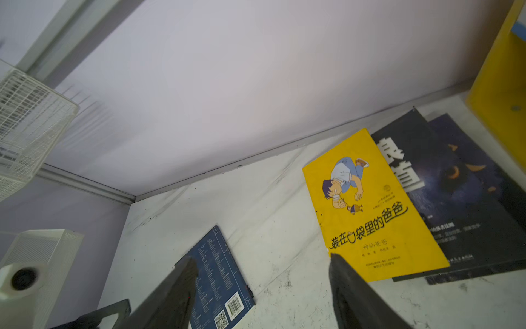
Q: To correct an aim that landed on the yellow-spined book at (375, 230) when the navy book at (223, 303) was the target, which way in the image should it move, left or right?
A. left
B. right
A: A
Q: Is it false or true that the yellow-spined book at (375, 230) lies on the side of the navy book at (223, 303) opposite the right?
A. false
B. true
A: A
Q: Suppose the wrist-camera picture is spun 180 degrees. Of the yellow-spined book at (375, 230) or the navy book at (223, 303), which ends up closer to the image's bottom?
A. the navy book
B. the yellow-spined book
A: B
